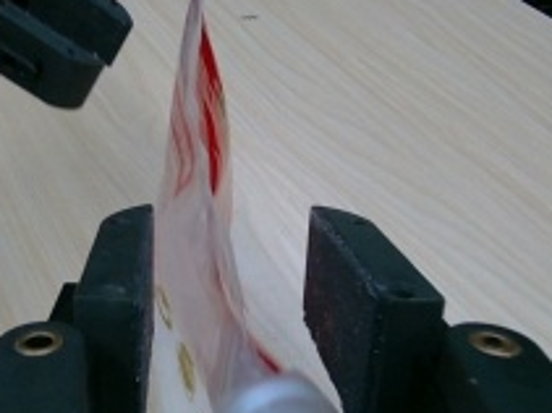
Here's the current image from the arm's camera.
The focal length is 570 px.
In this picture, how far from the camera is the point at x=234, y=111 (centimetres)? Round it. Roughly 41cm.
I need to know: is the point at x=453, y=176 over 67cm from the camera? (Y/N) N
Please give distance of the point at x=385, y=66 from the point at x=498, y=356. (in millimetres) It's about 415mm.
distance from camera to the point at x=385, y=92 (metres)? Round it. Depth: 0.44m.
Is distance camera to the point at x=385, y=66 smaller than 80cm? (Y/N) Y
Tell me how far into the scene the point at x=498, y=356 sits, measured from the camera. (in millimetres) About 70mm from the camera.
